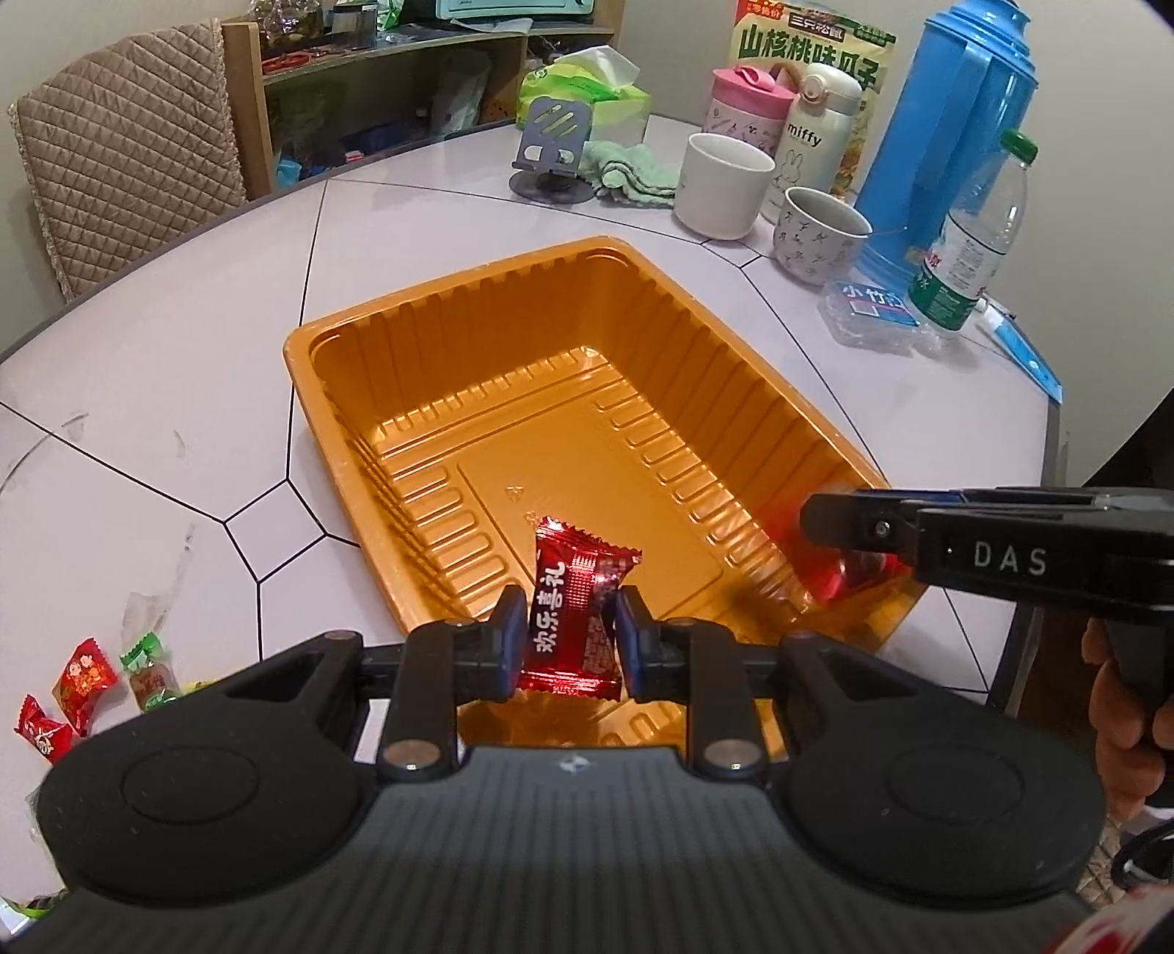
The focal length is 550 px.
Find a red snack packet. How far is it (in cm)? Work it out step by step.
Location: (580, 571)
Opposite edges: (567, 693), (590, 535)
Span in pixels = √((590 - 567)² + (693 - 535)²) = 160 px
Real span ≈ 4.7 cm
Distance from the camera = focal length · real span / span in pixels = 550 · 4.7 / 160 = 16.2 cm
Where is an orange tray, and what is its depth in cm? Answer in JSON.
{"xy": [564, 382], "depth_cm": 33.6}
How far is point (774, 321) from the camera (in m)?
0.412
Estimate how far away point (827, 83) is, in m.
0.381
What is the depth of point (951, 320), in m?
0.386
